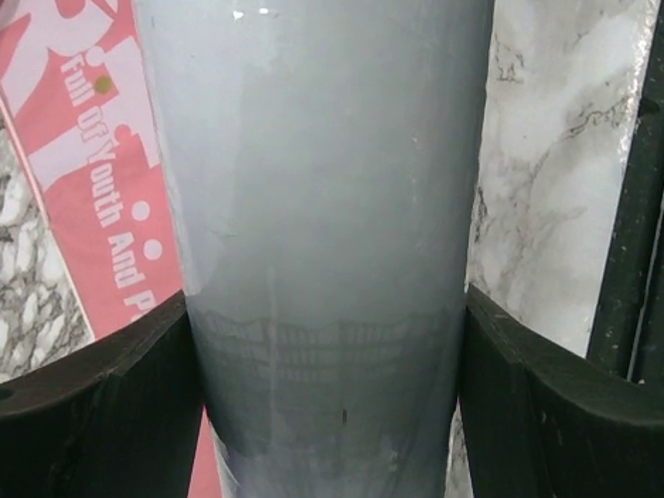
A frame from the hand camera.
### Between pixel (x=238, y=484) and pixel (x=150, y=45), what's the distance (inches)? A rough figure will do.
4 inches

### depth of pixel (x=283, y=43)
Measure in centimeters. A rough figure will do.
8 centimeters

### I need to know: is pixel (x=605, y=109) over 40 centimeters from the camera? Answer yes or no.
no

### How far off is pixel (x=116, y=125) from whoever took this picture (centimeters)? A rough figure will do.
34 centimeters

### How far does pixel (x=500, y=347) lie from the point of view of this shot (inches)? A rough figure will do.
4 inches

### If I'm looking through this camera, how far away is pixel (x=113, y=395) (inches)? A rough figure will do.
3 inches

